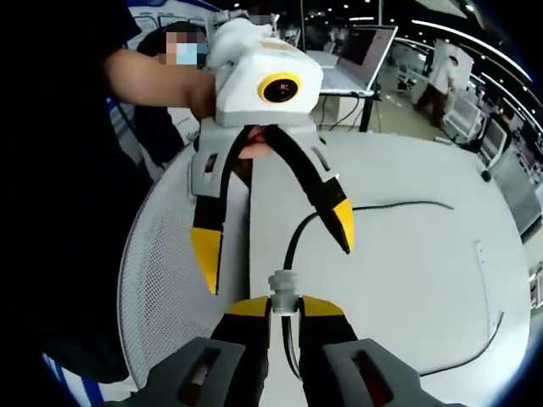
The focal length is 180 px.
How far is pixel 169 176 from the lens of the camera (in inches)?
8.96

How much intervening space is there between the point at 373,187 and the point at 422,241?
0.169 metres

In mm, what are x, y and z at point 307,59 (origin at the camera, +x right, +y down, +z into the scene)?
(18, -95, 82)

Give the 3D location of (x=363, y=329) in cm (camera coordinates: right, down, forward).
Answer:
(13.4, 18.7, 21.6)

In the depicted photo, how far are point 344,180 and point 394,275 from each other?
0.234m

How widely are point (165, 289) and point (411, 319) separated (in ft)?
1.279

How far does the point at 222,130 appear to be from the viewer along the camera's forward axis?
0.124m

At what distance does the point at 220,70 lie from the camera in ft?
0.301

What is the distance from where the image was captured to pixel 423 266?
0.846 ft

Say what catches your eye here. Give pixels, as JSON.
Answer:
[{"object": "monitor", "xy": [366, 52]}]

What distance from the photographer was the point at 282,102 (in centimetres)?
10.5

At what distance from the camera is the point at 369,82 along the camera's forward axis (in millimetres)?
352

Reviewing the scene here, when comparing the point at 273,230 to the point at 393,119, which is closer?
the point at 273,230

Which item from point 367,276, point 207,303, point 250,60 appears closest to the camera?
point 250,60

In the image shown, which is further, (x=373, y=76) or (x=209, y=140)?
(x=373, y=76)

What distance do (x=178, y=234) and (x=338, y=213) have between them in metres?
0.214

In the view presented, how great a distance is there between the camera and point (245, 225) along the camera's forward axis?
0.355 metres

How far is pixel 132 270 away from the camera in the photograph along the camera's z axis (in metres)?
0.150
